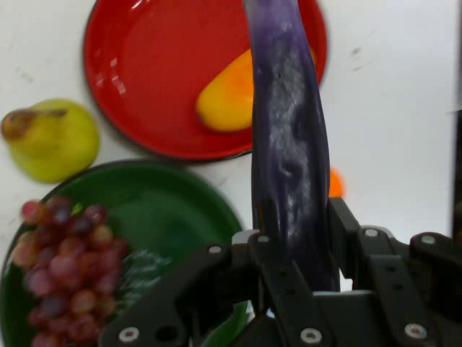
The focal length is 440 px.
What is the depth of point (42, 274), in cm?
35.4
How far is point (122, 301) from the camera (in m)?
0.40
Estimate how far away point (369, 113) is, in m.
0.45
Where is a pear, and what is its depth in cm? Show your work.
Position in the image: (50, 139)
Edge pixels: (11, 157), (95, 120)
Span in pixels = √((95 − 11)² + (157 − 120)²) = 92 px
Actual span ≈ 7.8 cm
Distance = focal length × actual span / span in pixels = 440 × 7.8 / 92 = 37.3 cm
